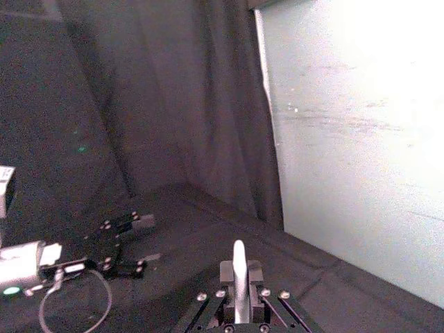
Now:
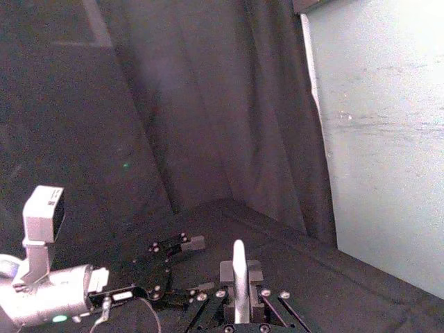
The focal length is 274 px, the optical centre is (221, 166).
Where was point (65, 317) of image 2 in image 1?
[17, 289]
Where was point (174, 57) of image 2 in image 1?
[131, 41]
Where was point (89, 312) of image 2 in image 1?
[41, 285]
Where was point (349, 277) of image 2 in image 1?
[283, 250]
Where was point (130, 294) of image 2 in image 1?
[81, 266]
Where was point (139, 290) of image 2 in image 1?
[90, 262]
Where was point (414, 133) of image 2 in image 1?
[346, 127]
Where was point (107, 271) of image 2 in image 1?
[60, 247]
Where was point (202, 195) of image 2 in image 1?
[158, 179]
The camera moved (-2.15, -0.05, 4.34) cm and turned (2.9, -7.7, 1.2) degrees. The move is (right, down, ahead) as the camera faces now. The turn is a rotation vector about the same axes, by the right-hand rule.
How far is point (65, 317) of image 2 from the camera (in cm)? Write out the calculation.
In image 1: (17, 289)
Lens distortion: small
Without the rotation = (17, 289) rotated by (-2.9, 7.7, -1.2) degrees = (68, 298)
Parallax in y = 298 - 317 = -19 px
Pixels from centre = 298 - 166 = 132 px
Depth = (focal length * move down - pixels from centre * move ahead) / parallax = (274 * (-0.05) - 132 * 4.34) / (-19) = (-13.7 - 572.88) / (-19) = -586.58 / (-19) = 30.9 cm
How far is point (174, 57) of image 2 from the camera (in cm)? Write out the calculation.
In image 1: (131, 41)
Lens distortion: small
Without the rotation = (131, 41) rotated by (-2.9, 7.7, -1.2) degrees = (169, 63)
Parallax in y = 63 - 57 = 6 px, too small to triangulate
Depth by eye ≈ 71.4 cm
